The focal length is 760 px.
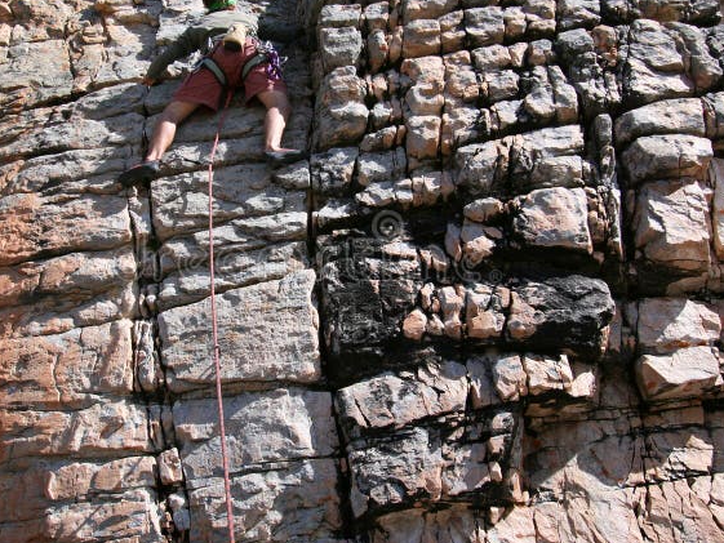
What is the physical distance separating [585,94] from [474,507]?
9.57 ft

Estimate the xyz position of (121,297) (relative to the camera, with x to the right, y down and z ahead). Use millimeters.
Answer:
(-1699, 184, 5255)

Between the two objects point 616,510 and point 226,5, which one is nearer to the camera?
point 616,510

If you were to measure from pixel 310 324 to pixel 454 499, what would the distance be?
1.41 meters

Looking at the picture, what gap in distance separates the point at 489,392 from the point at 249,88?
9.90 ft

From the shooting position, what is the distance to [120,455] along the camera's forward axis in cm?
484

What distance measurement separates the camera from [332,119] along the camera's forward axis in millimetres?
5607

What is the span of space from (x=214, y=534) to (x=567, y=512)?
2.19m

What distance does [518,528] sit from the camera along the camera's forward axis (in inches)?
188

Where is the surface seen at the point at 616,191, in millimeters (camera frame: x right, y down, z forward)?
(1700, -540, 5200)

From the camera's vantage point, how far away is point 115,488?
4.74m

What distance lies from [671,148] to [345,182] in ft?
7.21

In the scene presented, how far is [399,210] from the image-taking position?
5.33 m

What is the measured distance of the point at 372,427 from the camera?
4.72 meters

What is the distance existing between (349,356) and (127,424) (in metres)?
1.52

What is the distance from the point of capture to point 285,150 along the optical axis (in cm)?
554

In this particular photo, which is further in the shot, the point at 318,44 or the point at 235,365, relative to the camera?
the point at 318,44

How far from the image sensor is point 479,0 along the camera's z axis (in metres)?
5.93

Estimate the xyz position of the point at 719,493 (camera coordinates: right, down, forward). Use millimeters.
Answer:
(2212, 1375, 4929)

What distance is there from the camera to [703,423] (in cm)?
517
